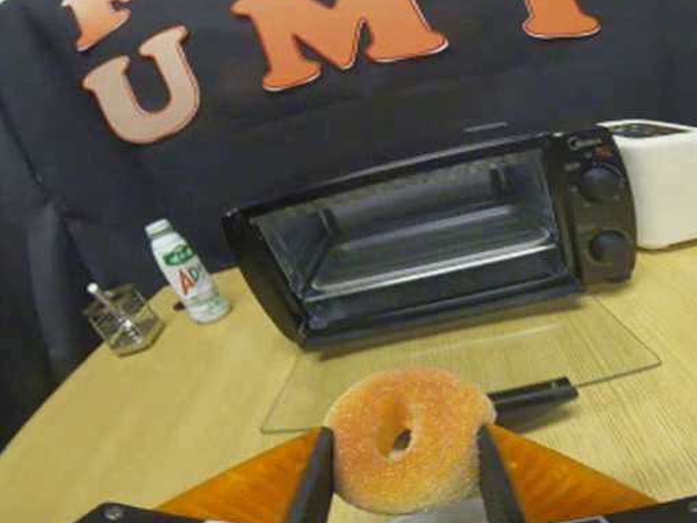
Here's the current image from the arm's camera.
(1) Between the white toaster at pixel [671, 181] and the green label at pixel [188, 271], how far is it? Tell me briefly.
Solution: approx 623 mm
(2) Not the pixel distance, the real one: how far is the black toaster oven at pixel [429, 234] from the surface at [48, 192]? Tell me briefly.
Solution: Somewhere around 1106 mm.
(3) How far from the camera would you say the green label at pixel [188, 271] is? Tell me briefly.
Solution: Roughly 614 mm from the viewpoint.
(4) I'd like to know the distance between the surface at [151, 195] and the surface at [121, 429]. Tell me briefly.
Solution: About 737 mm apart.
(5) Measured from the camera, is the white toaster at pixel [671, 181] farther than the black toaster oven at pixel [429, 234]? Yes or no?
Solution: no
